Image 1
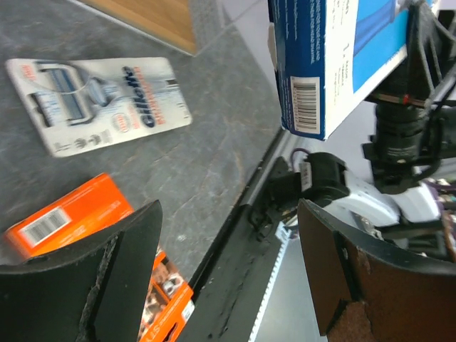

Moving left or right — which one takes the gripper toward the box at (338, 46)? right
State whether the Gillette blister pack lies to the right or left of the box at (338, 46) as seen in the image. left
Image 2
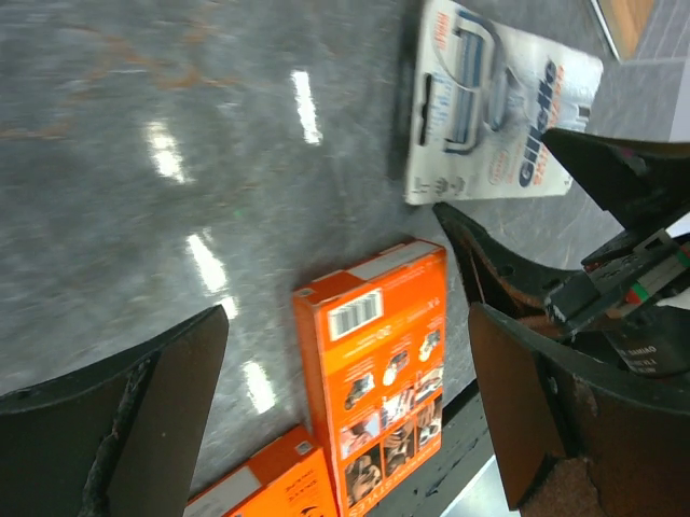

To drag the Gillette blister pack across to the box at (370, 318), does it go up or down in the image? down
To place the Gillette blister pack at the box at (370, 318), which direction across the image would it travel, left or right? left
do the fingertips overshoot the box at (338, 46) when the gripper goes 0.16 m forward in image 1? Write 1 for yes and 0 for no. 1
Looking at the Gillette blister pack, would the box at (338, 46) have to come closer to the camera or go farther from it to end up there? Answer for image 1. farther
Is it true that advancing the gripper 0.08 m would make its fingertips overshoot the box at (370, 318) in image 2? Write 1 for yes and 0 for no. 1
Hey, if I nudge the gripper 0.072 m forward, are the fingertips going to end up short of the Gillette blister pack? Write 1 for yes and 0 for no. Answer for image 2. 1
